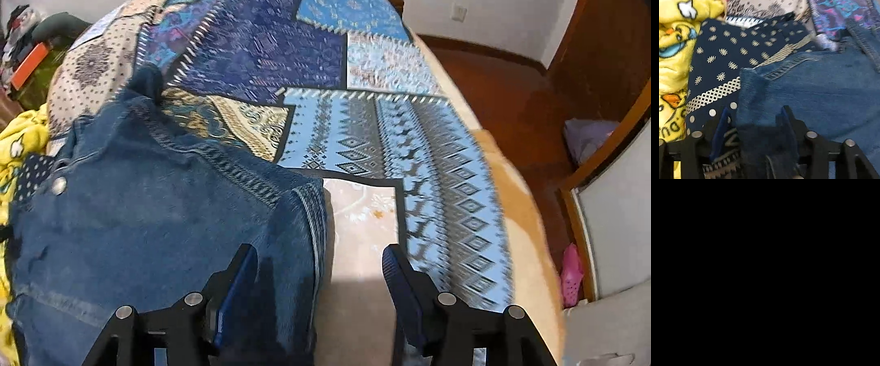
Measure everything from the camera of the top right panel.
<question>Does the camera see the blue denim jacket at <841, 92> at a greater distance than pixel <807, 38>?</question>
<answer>No</answer>
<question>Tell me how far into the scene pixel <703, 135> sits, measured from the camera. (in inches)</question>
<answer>Somewhere near 2.9 in.</answer>
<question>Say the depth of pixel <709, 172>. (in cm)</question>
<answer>The camera is 12.1 cm from pixel <709, 172>.</answer>
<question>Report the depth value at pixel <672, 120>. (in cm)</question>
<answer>It's roughly 14.3 cm from the lens.</answer>
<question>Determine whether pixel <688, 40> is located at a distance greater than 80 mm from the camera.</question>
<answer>Yes</answer>
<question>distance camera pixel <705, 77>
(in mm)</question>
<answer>Pixel <705, 77> sits about 151 mm away.</answer>
